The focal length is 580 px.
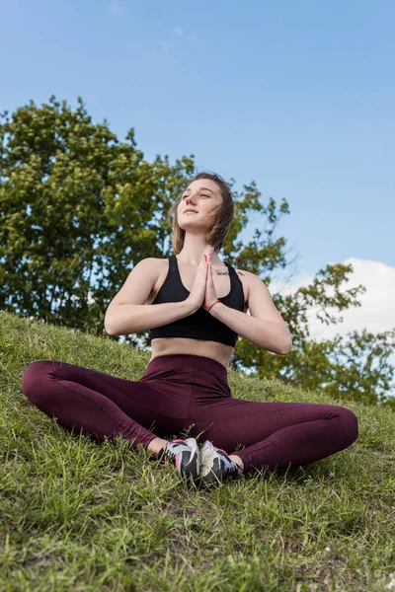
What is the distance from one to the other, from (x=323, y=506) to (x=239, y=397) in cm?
304

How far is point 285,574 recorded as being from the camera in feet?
9.42

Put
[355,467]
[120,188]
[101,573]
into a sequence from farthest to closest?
[120,188] > [355,467] > [101,573]

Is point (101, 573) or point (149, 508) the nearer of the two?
point (101, 573)

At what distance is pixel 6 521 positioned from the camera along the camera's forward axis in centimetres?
280

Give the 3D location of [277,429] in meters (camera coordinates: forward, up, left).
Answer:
(3.89, -0.89, -0.54)

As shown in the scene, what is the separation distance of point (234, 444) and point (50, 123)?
712 inches

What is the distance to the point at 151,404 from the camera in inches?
156

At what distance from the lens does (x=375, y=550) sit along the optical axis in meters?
3.32

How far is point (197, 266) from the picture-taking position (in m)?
4.52

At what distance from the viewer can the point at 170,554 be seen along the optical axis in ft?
9.29

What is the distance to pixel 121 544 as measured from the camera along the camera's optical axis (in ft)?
8.93

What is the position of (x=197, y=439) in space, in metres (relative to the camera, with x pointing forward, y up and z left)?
(4.02, -0.99, 0.00)

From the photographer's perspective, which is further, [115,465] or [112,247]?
[112,247]

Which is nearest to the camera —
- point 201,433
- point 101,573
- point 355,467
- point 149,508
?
point 101,573

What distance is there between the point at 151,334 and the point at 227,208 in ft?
3.83

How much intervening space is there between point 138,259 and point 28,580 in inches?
618

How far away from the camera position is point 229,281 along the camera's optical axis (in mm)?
4492

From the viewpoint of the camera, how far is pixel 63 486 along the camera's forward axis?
312cm

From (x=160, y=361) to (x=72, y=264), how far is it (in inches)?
533

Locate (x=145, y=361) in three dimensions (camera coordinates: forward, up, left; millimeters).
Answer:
(7000, -788, 622)

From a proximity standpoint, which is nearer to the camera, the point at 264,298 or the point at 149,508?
the point at 149,508

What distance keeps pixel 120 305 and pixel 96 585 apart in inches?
79.3
